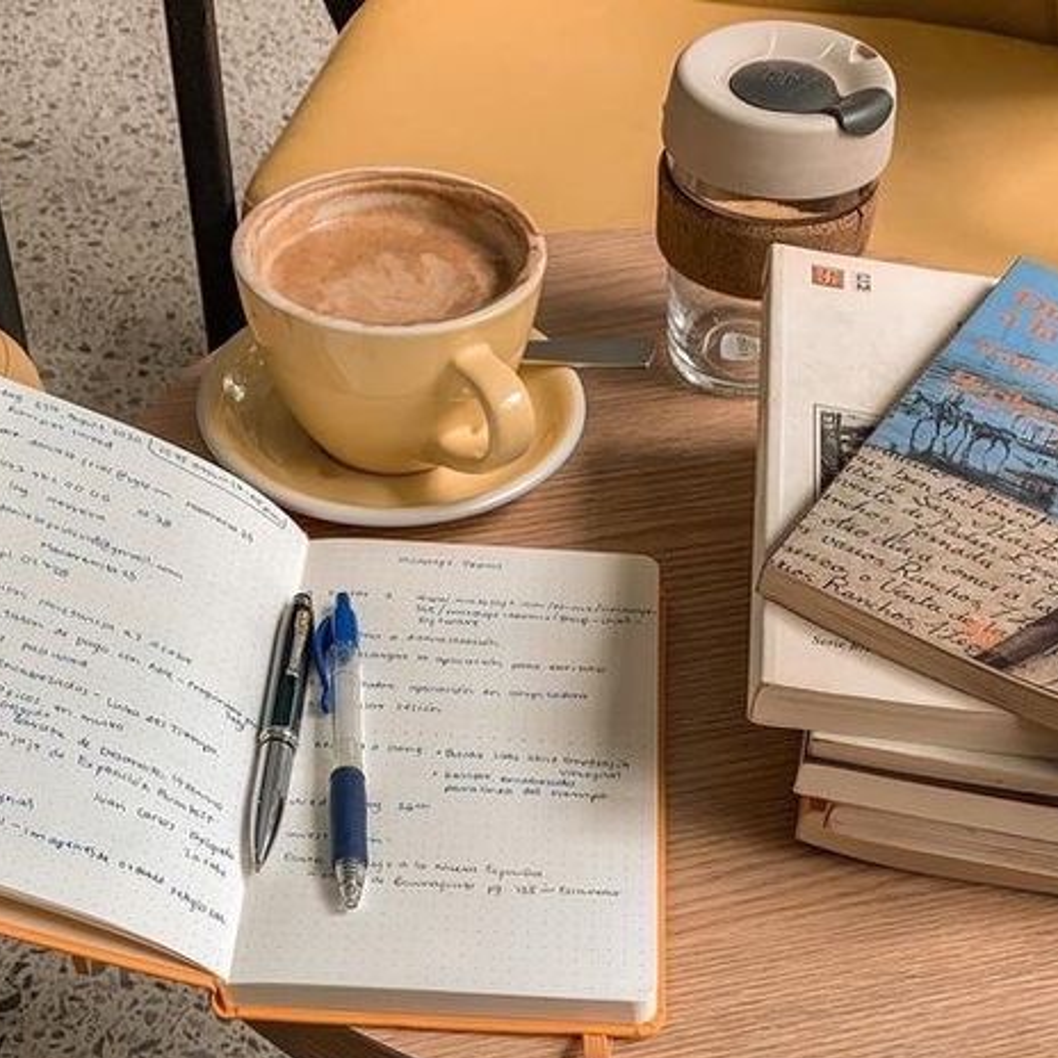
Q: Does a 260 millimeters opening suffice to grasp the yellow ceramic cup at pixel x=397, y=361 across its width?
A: yes
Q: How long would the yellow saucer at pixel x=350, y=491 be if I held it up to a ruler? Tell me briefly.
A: Best guess, 119 millimeters.
